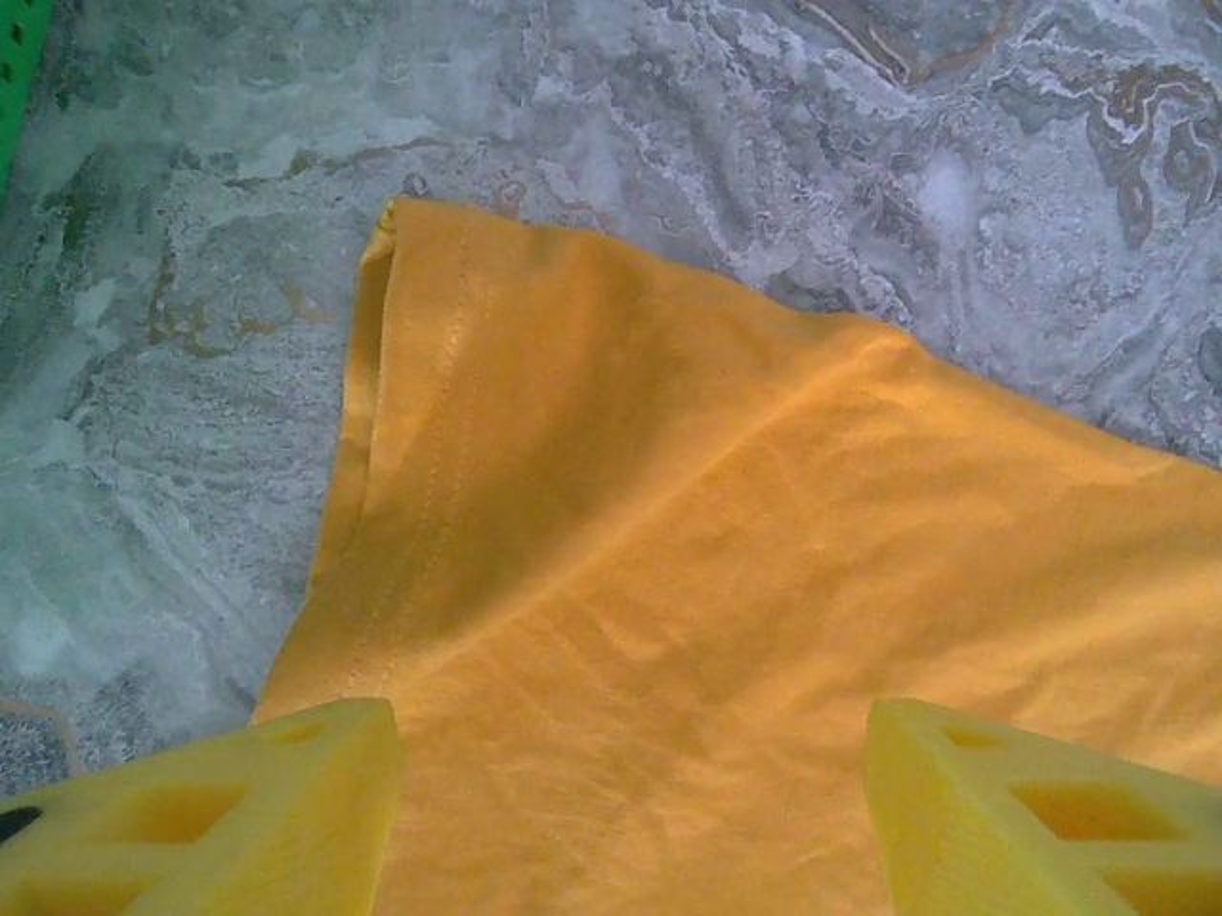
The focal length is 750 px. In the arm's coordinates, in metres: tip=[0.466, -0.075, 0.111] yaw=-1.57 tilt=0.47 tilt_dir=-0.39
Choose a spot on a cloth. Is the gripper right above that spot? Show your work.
Cloth: pixel (655, 520)
Where the gripper would land: (564, 601)
Gap right in the picture ≈ 0.023 m
Gap up in the picture ≈ 0.019 m
Picture right, in the arm's axes = (cos(yaw), sin(yaw)) = (cos(-1.57), sin(-1.57)) = (0.001, -1.000)
Picture up, in the arm's axes = (-sin(yaw), cos(yaw)) = (1.000, 0.001)
Move = gap right × picture right + gap up × picture up = 0.023 × (0.001, -1.000) + 0.019 × (1.000, 0.001) = (0.019, -0.023) m
Target = tip + move = (0.466, -0.075) + (0.019, -0.023) = (0.485, -0.098) m
Length of the move = √(0.019² + (-0.023)²) = 0.030 m
Lined up (within 0.02 m)? 0.030 ≥ 0.02, so no
